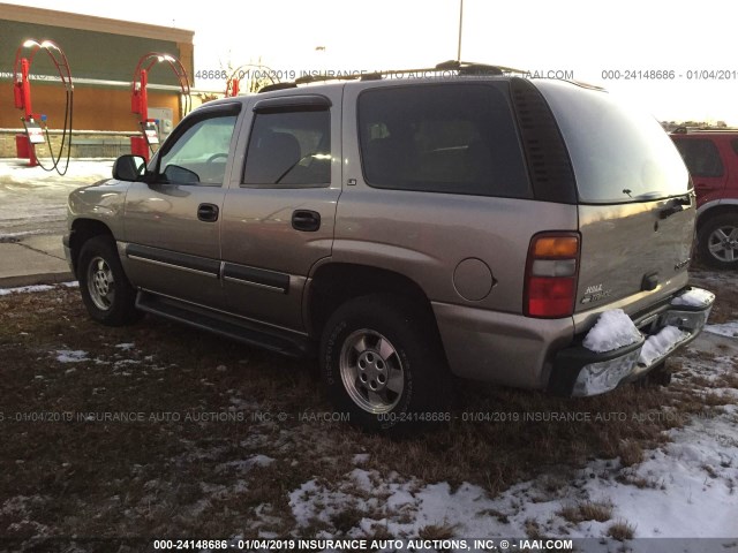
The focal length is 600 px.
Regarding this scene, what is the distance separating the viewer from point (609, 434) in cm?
333

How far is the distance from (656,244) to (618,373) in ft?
2.65

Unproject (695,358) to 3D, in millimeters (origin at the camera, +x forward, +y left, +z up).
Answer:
(4609, -2510, -633)

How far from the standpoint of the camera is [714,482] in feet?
9.50

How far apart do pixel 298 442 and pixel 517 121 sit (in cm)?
200

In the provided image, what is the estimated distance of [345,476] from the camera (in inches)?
115

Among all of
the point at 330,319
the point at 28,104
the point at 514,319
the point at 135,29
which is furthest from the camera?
the point at 135,29

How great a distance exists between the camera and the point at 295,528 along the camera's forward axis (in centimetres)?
255

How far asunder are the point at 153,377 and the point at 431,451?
2045mm

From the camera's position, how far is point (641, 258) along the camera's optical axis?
3.04 meters

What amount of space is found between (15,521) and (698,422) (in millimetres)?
3580

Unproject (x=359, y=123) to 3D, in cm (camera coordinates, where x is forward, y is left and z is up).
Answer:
(330, 5, 84)

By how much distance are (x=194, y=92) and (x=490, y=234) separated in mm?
29017

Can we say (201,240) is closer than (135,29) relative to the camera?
Yes

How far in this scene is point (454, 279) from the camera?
9.21 ft

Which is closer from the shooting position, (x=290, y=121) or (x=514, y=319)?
(x=514, y=319)

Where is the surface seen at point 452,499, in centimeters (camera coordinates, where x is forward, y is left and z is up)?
(275, -38, -102)

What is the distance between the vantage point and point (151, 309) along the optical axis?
454cm

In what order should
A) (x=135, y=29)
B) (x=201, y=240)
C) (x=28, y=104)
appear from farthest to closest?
(x=135, y=29), (x=28, y=104), (x=201, y=240)

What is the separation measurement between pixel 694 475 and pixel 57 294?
18.9 ft

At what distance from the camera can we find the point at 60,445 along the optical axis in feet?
10.4

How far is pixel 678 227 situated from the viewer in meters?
3.35

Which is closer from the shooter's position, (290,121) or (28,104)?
(290,121)
